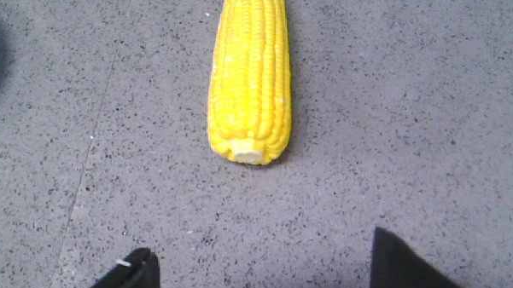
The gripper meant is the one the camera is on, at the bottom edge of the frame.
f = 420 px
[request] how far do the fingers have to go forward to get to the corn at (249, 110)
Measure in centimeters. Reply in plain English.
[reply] 13.6 cm or so.
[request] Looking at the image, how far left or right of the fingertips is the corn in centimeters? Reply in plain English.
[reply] Roughly 1.0 cm left.
